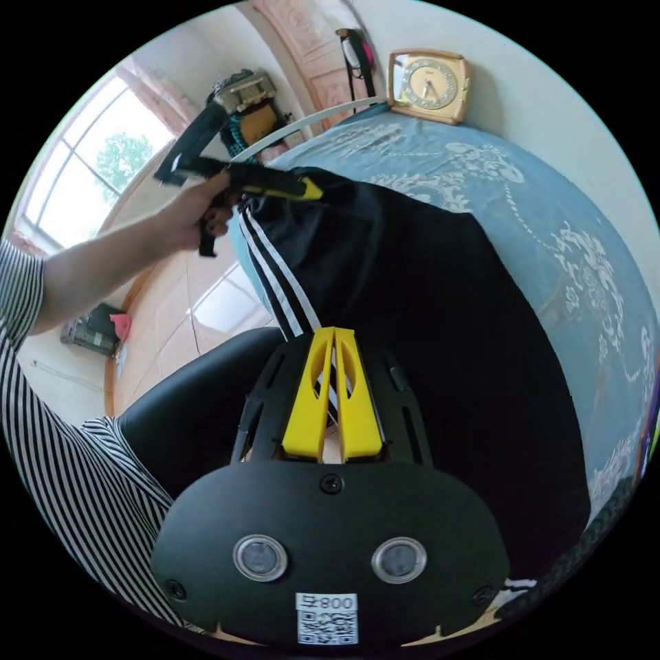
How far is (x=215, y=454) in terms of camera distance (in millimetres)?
218

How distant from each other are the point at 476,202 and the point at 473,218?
118mm

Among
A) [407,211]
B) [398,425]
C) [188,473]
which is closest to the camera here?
[398,425]

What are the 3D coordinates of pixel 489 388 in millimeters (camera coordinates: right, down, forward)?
(183, 62, 174)

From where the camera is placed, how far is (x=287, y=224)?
12.66 inches

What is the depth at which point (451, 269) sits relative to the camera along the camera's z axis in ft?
0.741

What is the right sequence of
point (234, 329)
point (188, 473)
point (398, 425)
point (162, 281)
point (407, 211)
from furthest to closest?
point (162, 281) > point (234, 329) > point (407, 211) > point (188, 473) > point (398, 425)

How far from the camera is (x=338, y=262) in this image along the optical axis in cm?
28.1

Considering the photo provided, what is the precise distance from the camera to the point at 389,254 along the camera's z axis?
258 millimetres

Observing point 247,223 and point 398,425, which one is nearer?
point 398,425

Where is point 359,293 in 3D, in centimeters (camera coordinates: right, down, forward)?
(3.7, -5.6, 25.9)

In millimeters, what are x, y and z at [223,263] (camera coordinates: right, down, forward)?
(-908, -587, 1387)

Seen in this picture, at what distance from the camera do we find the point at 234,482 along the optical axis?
0.136ft

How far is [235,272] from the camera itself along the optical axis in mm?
1295

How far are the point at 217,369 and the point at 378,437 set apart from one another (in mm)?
280

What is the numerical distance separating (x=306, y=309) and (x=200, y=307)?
1.454m

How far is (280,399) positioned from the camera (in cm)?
7.4

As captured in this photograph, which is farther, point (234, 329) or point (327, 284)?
point (234, 329)

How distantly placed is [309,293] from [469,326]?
0.731ft

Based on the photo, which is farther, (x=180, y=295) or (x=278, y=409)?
(x=180, y=295)

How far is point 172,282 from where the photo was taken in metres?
1.639

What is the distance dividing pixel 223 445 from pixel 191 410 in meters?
0.070

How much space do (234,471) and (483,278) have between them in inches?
11.94
